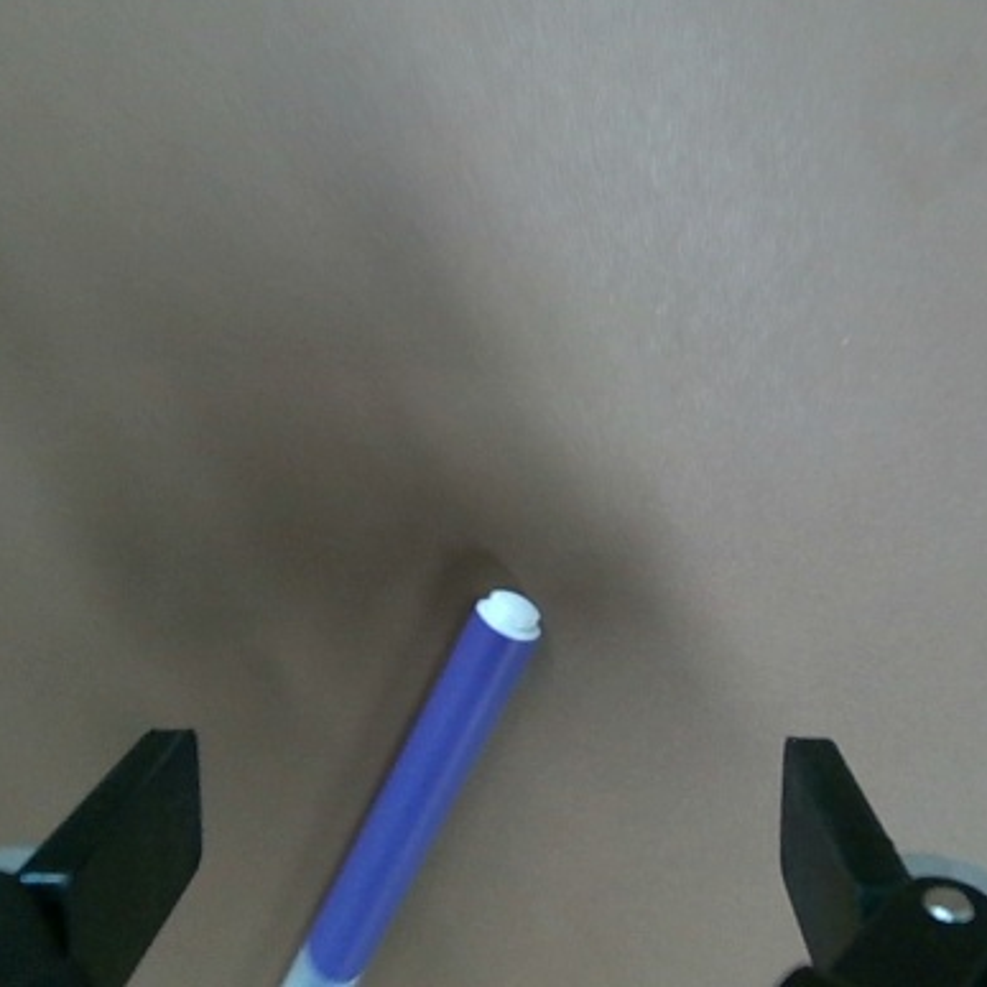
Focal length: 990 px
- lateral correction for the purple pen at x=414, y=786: left
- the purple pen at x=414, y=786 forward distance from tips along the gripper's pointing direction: 50 millimeters
